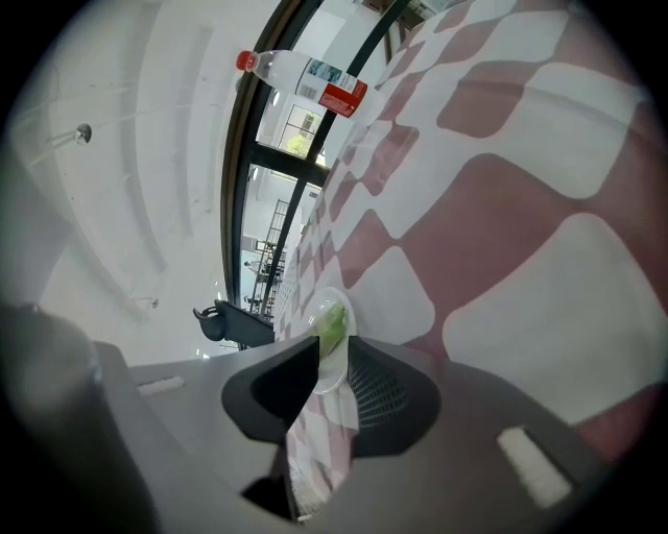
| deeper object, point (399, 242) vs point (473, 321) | point (399, 242) |
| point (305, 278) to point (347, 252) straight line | 184 mm |
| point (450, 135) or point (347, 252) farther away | point (347, 252) |
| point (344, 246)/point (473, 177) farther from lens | point (344, 246) |
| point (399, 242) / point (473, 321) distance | 79 mm |
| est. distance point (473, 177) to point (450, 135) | 48 mm |
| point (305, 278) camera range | 357 mm |
